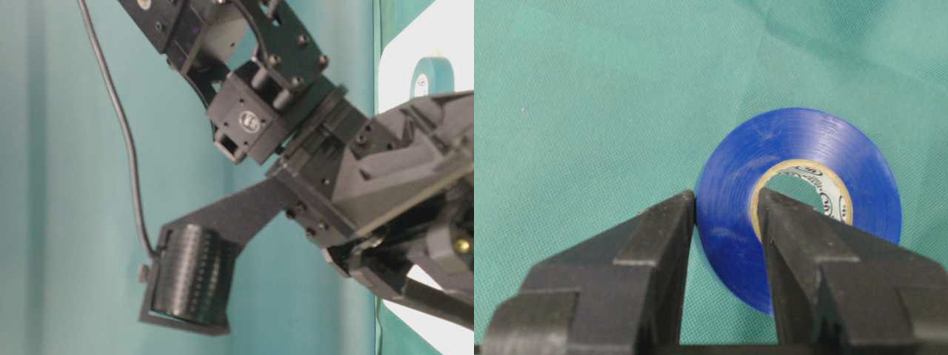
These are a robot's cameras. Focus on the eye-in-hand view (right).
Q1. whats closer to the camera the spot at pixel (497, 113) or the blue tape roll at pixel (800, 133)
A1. blue tape roll at pixel (800, 133)

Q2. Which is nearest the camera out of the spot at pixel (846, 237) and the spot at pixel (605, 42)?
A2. spot at pixel (846, 237)

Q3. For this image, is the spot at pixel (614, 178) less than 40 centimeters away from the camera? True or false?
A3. true

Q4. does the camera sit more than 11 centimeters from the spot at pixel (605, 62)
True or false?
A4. true

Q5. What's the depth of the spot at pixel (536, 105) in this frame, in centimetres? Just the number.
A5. 22.1

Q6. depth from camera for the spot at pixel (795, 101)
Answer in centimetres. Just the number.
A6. 24.6

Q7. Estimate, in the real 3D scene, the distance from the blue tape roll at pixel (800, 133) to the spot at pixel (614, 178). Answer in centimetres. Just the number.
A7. 9.3

